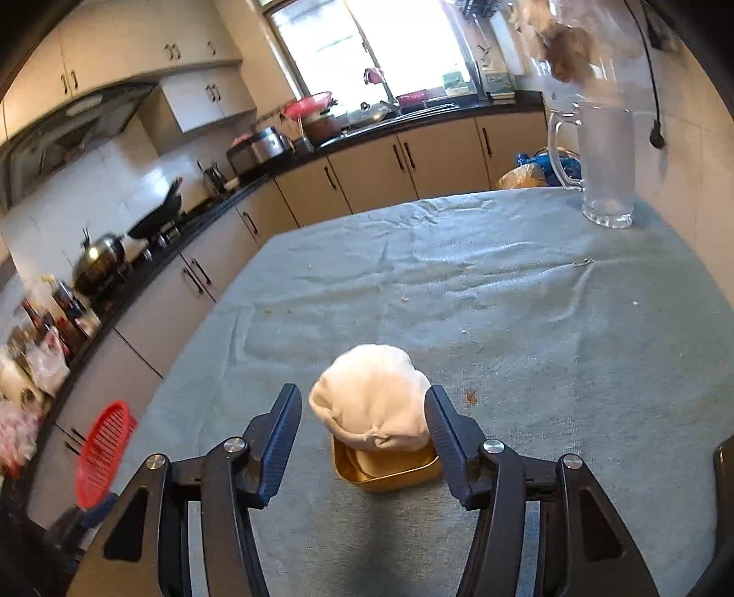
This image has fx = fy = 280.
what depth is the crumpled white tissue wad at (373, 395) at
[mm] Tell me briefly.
The distance between the lens and the crumpled white tissue wad at (373, 395) is 132 millimetres.
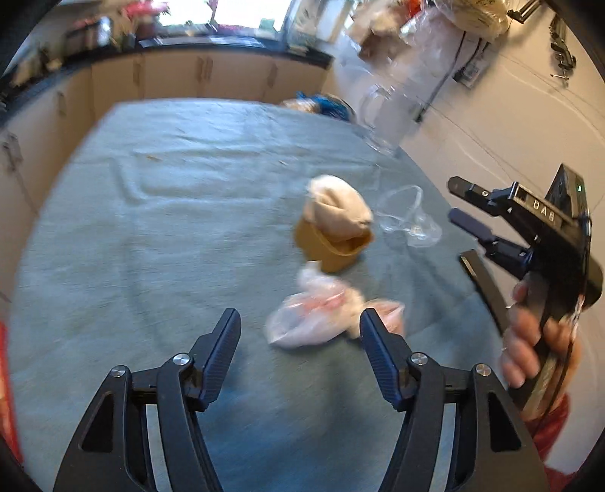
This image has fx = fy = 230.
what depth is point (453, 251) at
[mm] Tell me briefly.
The distance between the lens and point (453, 251) is 327 millimetres.
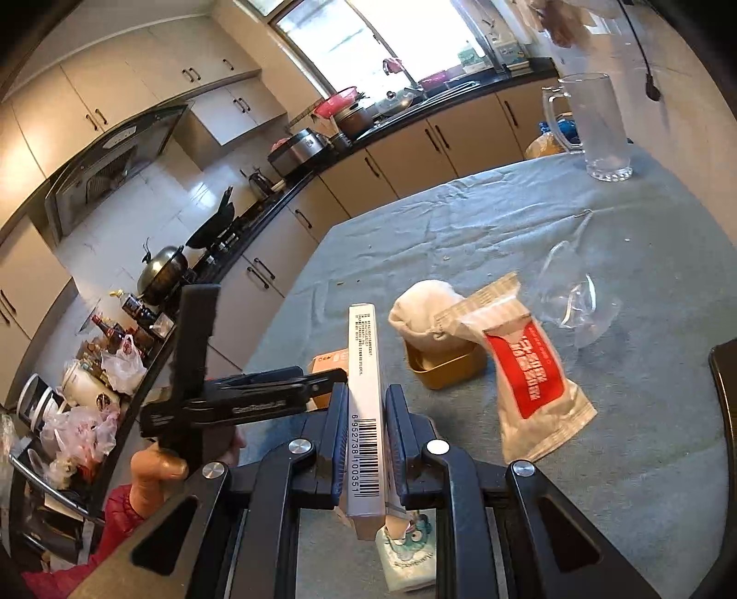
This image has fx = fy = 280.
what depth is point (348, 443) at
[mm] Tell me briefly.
The distance between the lens and point (348, 443) is 95 millimetres.
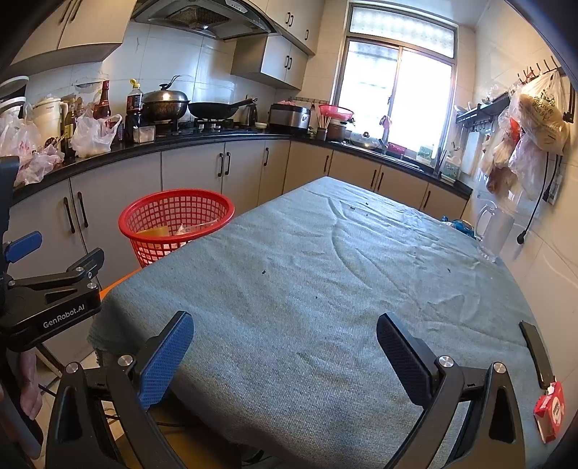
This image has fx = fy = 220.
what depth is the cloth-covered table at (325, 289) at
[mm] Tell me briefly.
The distance between the lens and the cloth-covered table at (325, 289) is 247 millimetres.
